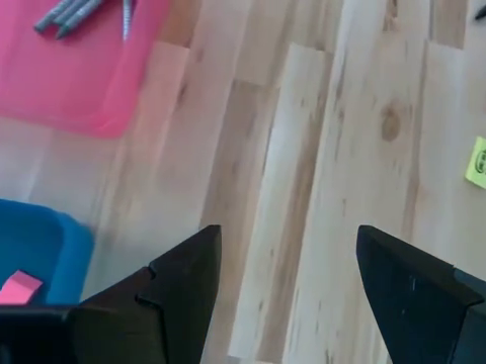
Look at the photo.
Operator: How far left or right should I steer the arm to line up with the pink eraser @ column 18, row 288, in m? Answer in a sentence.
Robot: I need to move sideways to line up with the pink eraser @ column 18, row 288, and the move is 0.193 m to the left.
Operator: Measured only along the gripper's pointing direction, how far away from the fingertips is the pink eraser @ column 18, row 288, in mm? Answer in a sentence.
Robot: The axial distance from the jaws to the pink eraser @ column 18, row 288 is 101 mm.
